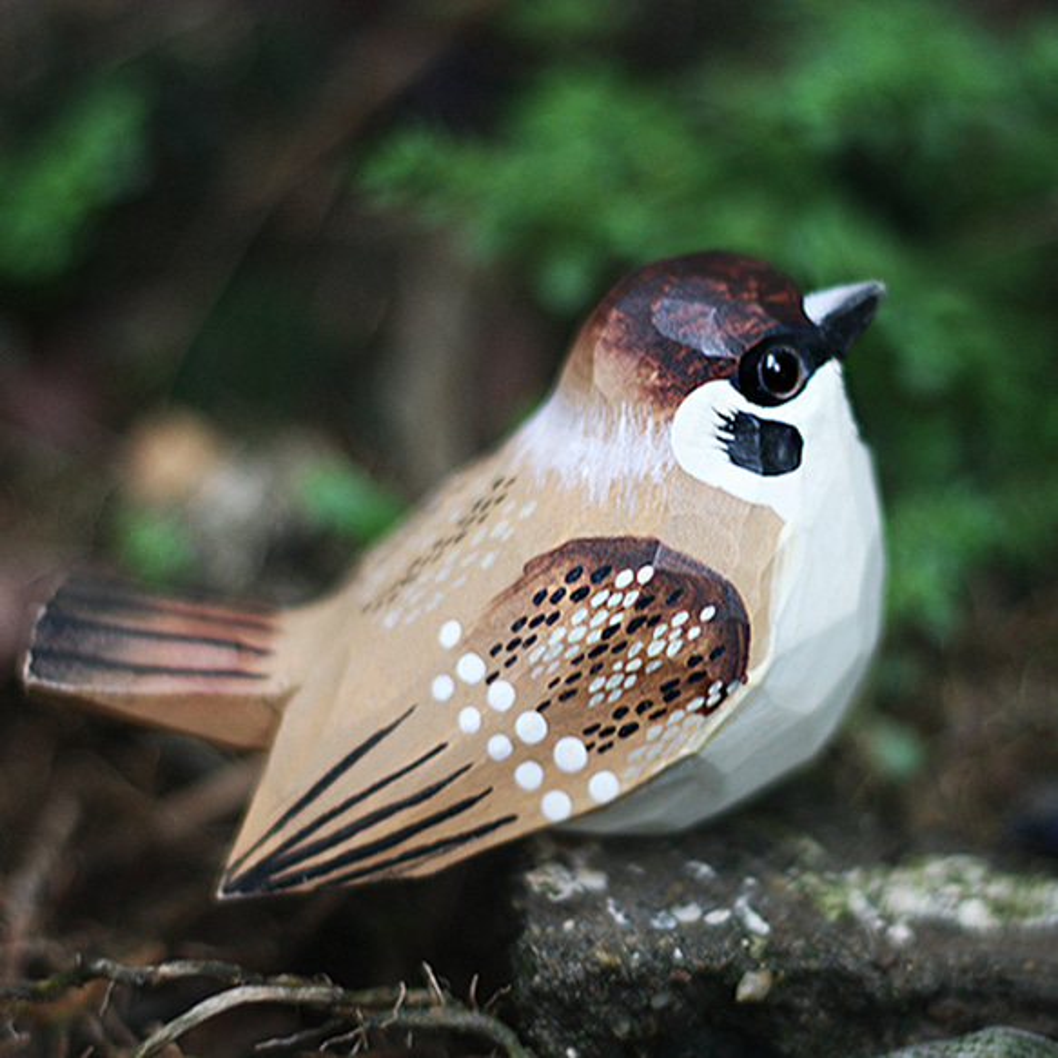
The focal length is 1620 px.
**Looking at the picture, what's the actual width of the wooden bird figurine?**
~45 millimetres

